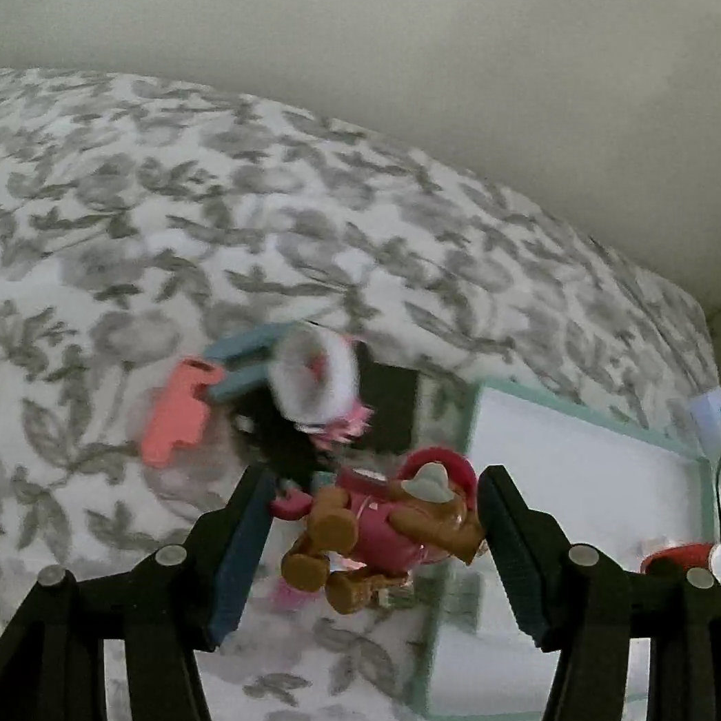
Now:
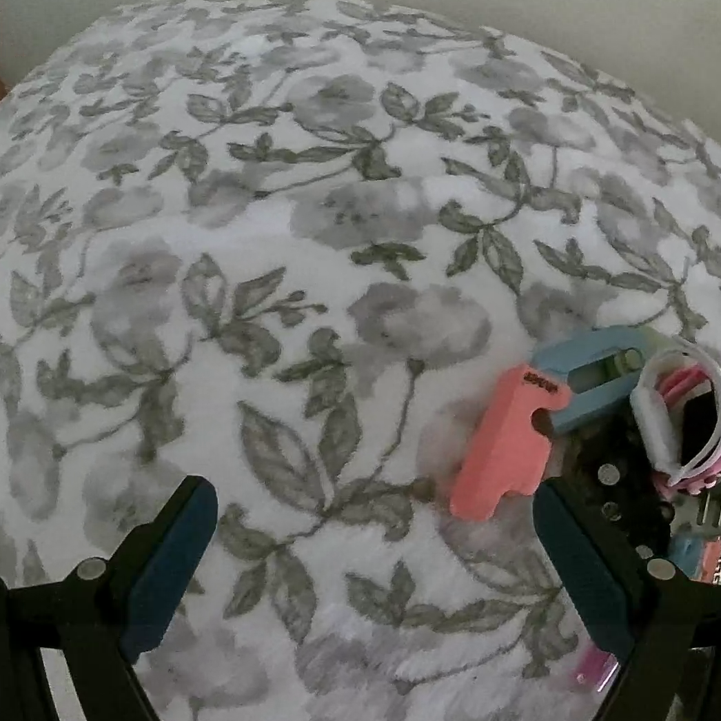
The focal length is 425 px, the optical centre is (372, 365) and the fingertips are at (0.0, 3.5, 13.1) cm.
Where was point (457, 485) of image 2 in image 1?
[147, 442]
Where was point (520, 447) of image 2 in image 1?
[182, 410]
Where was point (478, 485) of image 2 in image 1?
[154, 440]
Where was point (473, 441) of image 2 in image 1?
[154, 409]
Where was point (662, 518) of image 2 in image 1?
[320, 464]
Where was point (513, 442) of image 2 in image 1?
[176, 408]
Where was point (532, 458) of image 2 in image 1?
[191, 418]
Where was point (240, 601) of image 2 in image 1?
[25, 536]
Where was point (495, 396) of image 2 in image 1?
[171, 379]
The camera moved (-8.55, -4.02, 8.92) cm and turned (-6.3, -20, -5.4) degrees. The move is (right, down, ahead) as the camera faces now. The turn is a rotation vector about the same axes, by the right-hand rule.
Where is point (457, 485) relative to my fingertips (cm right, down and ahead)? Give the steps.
Match in image 1: (147, 442)
Lens distortion: too large to triangulate
Estimated depth ≈ 16.3 cm
Right of the camera ≈ 3.4 cm
Down from the camera ≈ 4.8 cm
Offset = (right, down, depth) - fingertips = (3.4, 4.8, 16.3) - (0.0, 3.5, 13.1) = (3.4, 1.3, 3.2) cm
Between the fingers? no
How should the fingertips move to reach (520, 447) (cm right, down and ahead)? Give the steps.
Match in image 1: (182, 410)
Lens distortion: too large to triangulate
Estimated depth ≈ 16.2 cm
Right of the camera ≈ 6.0 cm
Down from the camera ≈ 3.3 cm
Offset = (right, down, depth) - fingertips = (6.0, 3.3, 16.2) - (0.0, 3.5, 13.1) = (6.0, -0.2, 3.1) cm
Between the fingers? no
